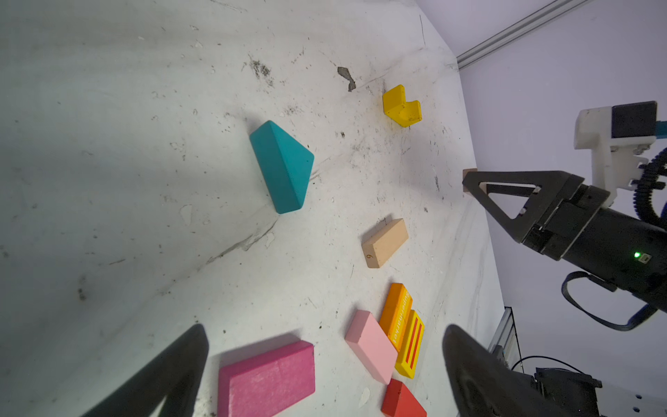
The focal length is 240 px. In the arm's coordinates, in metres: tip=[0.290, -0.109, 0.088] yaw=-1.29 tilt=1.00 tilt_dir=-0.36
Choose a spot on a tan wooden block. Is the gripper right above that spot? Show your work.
Tan wooden block: pixel (378, 248)
Where the gripper would land: (241, 317)
Error right in the image ≈ 0.136 m
Error up in the image ≈ 0.048 m
Image right, in the arm's axes = (cos(yaw), sin(yaw)) = (cos(-1.29), sin(-1.29)) = (0.277, -0.961)
Image up, in the arm's axes = (-sin(yaw), cos(yaw)) = (0.961, 0.277)
Move = error right · image right + error up · image up = 0.136 · (0.277, -0.961) + 0.048 · (0.961, 0.277) = (0.084, -0.117) m
Target = tip + move = (0.290, -0.109) + (0.084, -0.117) = (0.374, -0.226) m
Distance to move = √(0.084² + (-0.117)²) = 0.144 m
Lined up (within 0.02 m)? 0.144 ≥ 0.02, so no
